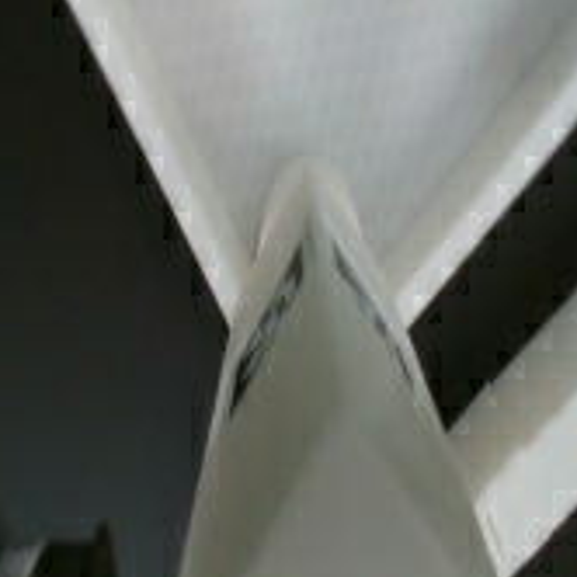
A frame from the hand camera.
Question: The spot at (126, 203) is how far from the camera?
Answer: Approximately 19.3 centimetres

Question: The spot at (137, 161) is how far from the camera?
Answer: Approximately 19.0 centimetres

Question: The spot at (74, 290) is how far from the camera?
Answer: Approximately 19.9 centimetres

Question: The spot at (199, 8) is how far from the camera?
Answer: Approximately 18.0 centimetres

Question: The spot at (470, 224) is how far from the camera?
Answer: Approximately 17.2 centimetres

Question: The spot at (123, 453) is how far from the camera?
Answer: Approximately 21.0 centimetres

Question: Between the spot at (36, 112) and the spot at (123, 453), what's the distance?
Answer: Approximately 7.5 centimetres

